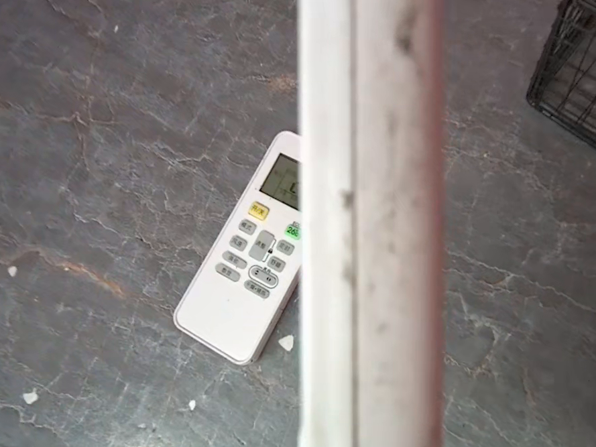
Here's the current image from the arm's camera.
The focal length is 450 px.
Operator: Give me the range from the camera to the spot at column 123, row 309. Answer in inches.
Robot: 12 in.
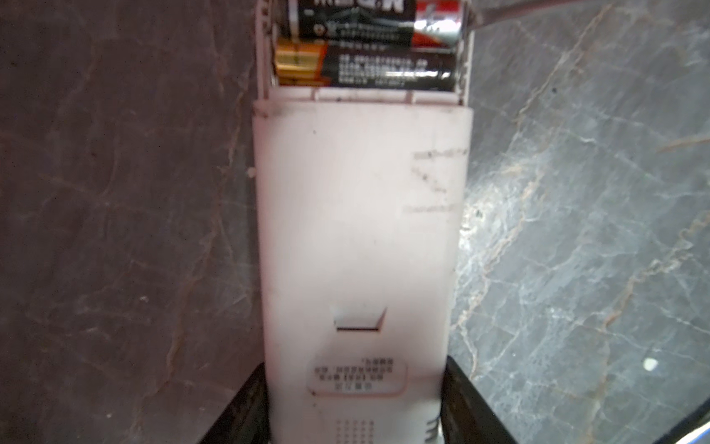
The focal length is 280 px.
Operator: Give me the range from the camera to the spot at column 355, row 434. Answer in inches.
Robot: 3 in.
